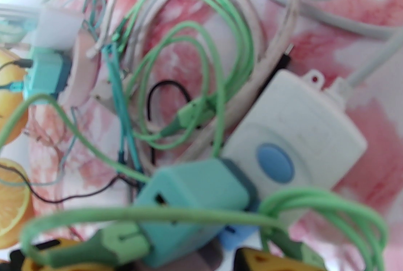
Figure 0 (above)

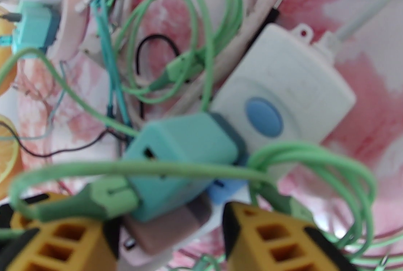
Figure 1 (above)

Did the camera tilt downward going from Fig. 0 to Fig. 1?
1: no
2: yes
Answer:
2
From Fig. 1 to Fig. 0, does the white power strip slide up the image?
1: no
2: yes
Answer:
1
